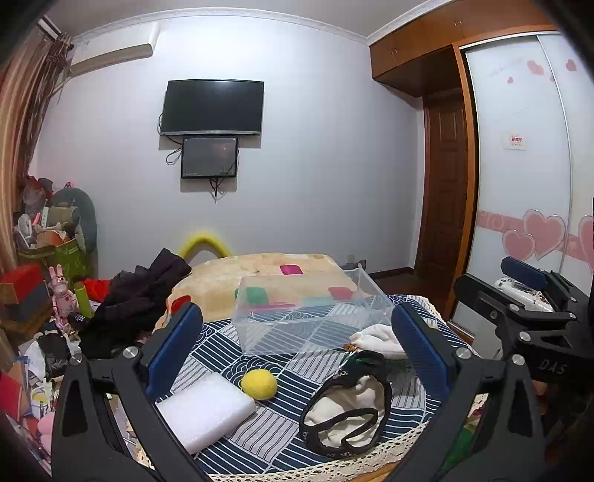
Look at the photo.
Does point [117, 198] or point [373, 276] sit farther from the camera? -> Point [373, 276]
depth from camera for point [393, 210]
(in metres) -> ~2.16 m
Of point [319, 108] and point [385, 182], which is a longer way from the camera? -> Point [385, 182]
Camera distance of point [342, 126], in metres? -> ~1.76 m
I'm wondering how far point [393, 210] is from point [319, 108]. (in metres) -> ~1.22 m
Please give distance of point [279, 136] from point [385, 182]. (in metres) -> ~1.11 m
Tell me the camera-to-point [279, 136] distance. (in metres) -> ~1.61 m
